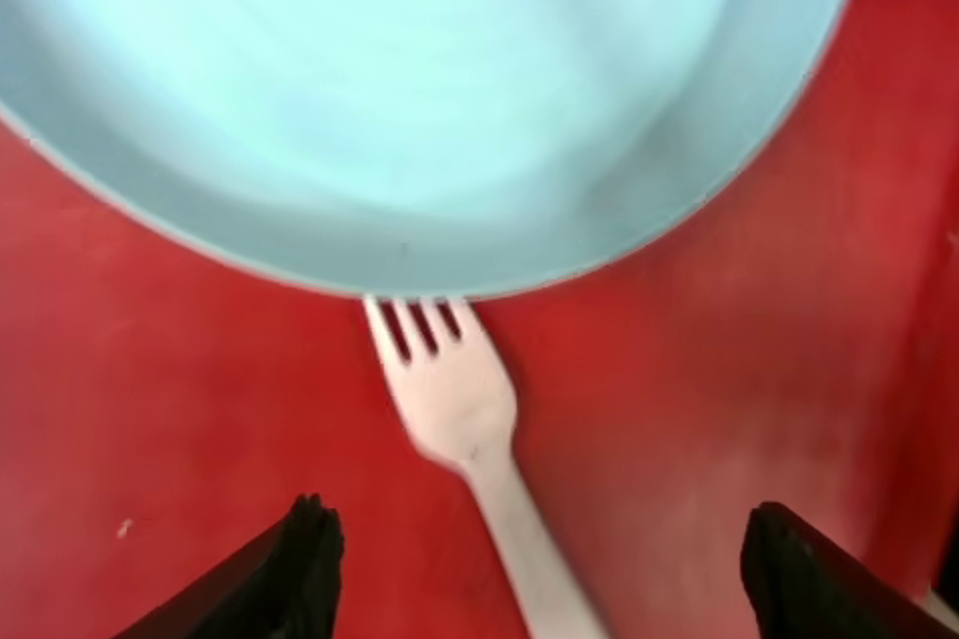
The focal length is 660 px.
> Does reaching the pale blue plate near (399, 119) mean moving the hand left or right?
Left, judging by the image.
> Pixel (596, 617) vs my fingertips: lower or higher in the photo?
In the photo, pixel (596, 617) appears lower than the fingertips.
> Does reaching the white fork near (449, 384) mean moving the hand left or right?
Left, judging by the image.
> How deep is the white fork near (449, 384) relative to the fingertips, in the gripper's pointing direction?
Looks like 61 mm.
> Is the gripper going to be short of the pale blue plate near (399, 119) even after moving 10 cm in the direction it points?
no
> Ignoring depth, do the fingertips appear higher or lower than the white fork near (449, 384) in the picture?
In the picture, the fingertips appear lower than the white fork near (449, 384).
